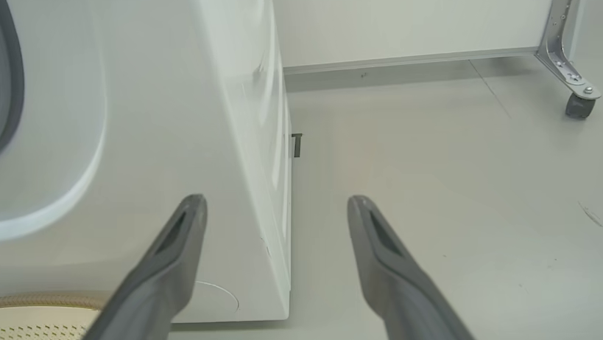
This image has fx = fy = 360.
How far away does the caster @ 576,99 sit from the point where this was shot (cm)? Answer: 71.4 centimeters
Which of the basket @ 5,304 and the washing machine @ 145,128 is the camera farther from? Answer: the basket
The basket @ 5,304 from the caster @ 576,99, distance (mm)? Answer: 939 millimeters
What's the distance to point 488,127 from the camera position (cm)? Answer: 73.3 centimeters
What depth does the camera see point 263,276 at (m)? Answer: 0.366 meters
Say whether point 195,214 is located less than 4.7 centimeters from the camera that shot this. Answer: no
